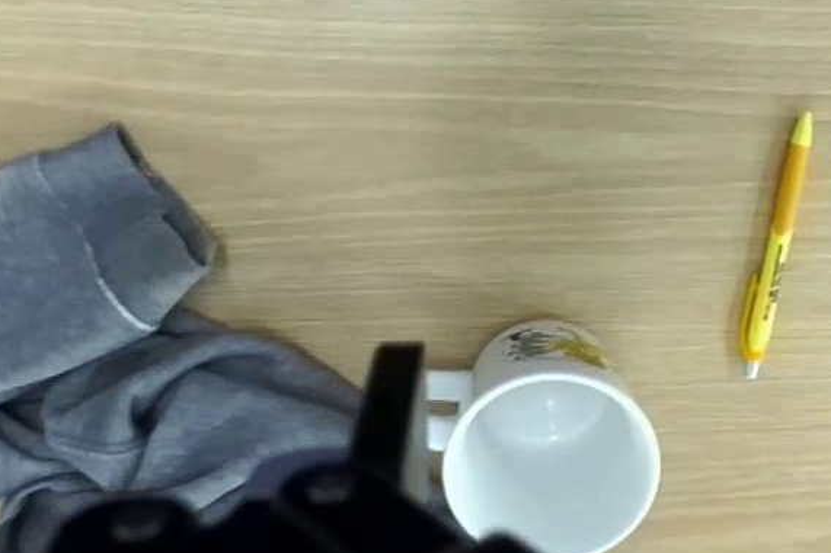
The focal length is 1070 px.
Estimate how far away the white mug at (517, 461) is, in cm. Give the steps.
Real size ≈ 9.4 cm
Opposite edges: (447, 501), (630, 399)
Size in pixels = √((630 − 447)² + (501 − 399)²) = 210 px
Distance from the camera = focal length × real size ÷ size in pixels = 1070 × 9.4 ÷ 210 = 47.9 cm
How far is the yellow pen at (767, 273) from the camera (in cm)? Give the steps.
Real size ≈ 13.5 cm
Opposite edges: (746, 375), (802, 113)
Size in pixels = √((802 − 746)² + (375 − 113)²) = 268 px
Distance from the camera = focal length × real size ÷ size in pixels = 1070 × 13.5 ÷ 268 = 53.9 cm
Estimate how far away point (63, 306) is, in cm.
49.6
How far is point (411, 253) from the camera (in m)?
0.53
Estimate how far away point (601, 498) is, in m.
0.49
